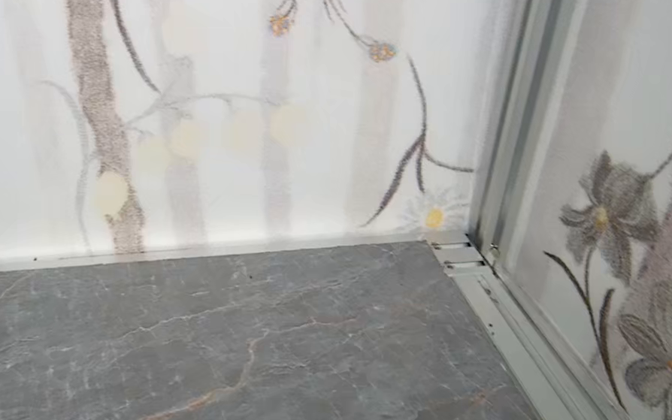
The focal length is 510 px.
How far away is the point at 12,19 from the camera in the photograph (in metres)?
0.393

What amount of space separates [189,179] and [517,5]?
0.335m

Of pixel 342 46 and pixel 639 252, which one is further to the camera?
pixel 342 46

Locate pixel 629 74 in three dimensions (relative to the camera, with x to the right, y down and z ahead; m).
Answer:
(0.205, -0.093, 0.422)

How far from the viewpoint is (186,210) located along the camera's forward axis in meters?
0.515

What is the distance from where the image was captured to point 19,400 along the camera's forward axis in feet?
1.104

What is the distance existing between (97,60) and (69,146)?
0.086 meters

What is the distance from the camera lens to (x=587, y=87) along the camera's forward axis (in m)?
0.461

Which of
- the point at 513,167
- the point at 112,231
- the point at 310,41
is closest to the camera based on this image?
the point at 310,41

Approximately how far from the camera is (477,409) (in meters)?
0.383

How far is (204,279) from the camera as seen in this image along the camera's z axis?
0.464 metres

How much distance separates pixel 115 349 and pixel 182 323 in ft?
0.191

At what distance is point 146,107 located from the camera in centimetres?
45.9

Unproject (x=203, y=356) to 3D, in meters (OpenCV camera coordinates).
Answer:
(-0.105, 0.107, 0.391)

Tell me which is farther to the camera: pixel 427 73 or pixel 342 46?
pixel 427 73

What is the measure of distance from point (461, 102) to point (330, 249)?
7.35 inches

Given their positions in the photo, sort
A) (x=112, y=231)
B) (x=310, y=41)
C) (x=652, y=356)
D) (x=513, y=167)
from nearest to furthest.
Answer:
(x=652, y=356) → (x=310, y=41) → (x=112, y=231) → (x=513, y=167)

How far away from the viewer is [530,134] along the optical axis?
1.712 ft

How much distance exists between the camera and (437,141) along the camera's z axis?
0.553 metres

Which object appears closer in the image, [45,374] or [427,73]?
[45,374]

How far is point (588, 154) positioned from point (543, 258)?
110 mm

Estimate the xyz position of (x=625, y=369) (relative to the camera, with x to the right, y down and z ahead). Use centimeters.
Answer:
(21.2, 11.3, 44.9)

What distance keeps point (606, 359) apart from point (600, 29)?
24.4cm
